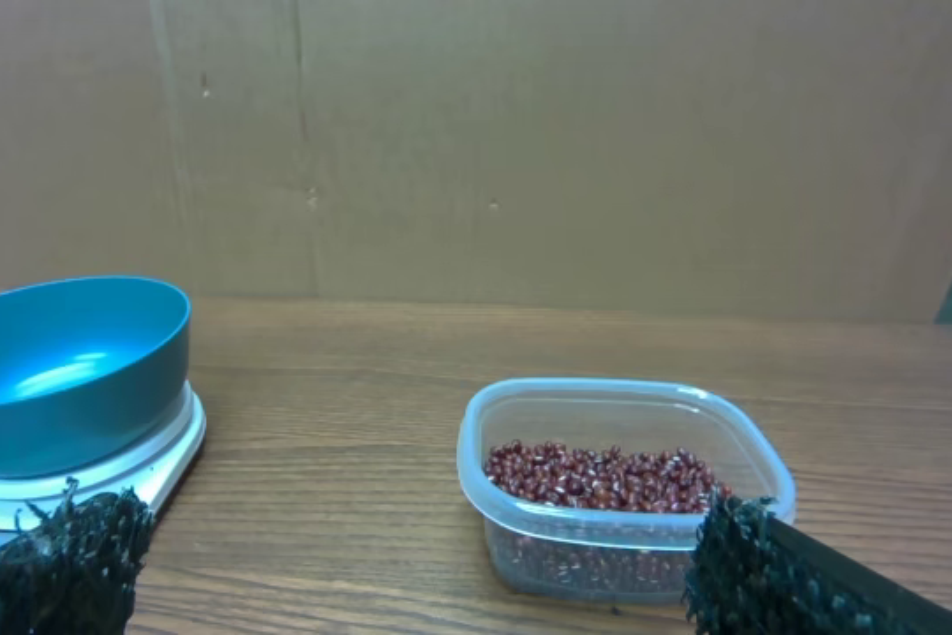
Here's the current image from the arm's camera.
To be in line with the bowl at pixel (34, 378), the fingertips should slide 11.0 in left.
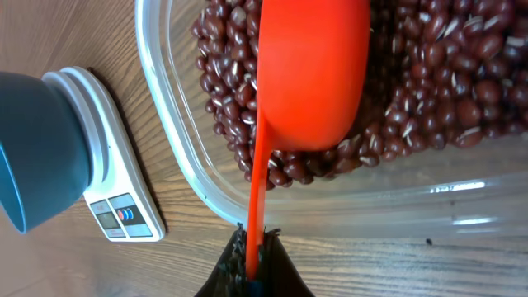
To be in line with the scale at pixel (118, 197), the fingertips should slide 6.5 in left.
